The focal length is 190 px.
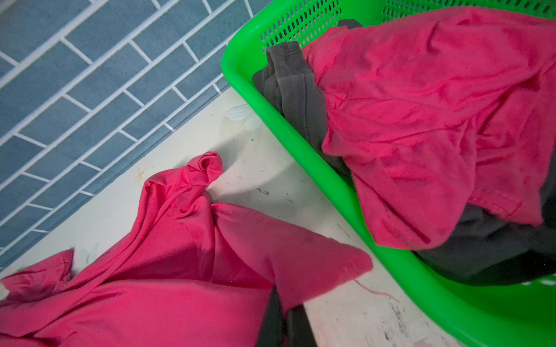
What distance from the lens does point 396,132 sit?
153 millimetres

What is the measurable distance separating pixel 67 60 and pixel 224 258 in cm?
34.5

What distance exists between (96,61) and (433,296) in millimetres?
459

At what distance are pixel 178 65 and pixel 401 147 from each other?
374 millimetres

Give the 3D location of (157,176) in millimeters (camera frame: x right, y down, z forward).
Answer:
(-181, -4, 282)

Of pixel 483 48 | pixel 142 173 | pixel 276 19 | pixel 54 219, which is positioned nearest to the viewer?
pixel 483 48

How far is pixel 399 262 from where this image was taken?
106mm

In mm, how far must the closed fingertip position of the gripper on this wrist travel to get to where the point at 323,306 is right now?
126

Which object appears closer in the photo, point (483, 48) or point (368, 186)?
point (368, 186)

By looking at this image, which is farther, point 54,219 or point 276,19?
point 54,219

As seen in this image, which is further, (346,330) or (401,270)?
(346,330)

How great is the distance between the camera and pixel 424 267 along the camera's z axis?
117mm

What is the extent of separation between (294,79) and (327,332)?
9.25 inches

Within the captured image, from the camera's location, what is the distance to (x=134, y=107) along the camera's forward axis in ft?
1.17

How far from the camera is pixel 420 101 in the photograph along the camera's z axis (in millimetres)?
161

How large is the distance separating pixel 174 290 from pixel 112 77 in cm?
32.3

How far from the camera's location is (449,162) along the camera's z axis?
0.402 ft

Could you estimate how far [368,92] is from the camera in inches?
7.05

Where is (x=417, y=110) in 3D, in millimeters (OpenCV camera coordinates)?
(110, -53, 158)

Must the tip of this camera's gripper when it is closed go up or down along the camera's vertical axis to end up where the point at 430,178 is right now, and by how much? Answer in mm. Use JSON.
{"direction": "up", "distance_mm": 52}

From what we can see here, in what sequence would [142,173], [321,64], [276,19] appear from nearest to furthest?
[321,64] → [276,19] → [142,173]

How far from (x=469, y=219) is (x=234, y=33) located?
0.41m

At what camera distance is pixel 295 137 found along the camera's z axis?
168mm

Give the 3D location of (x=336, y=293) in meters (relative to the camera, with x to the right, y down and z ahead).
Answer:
(0.054, 0.106, 0.193)

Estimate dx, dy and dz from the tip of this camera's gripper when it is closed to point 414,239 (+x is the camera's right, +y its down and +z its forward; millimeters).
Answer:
(67, -23, 4)

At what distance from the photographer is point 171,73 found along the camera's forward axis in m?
0.35

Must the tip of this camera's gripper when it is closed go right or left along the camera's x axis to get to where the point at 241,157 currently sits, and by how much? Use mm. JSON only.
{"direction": "left", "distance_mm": 62}
